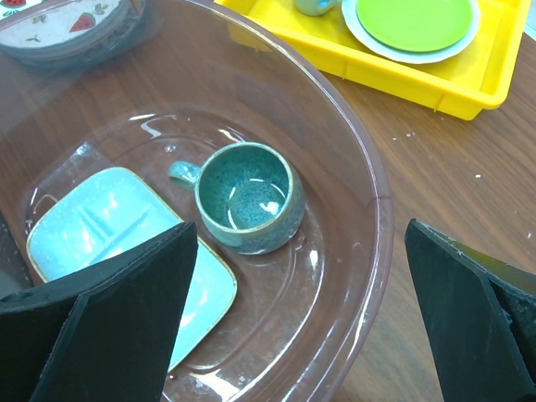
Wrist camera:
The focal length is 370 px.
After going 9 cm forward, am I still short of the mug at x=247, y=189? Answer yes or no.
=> Yes
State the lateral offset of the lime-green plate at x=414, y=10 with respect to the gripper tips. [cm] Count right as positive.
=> +14.9
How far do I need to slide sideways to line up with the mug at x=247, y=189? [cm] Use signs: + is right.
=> -6.1
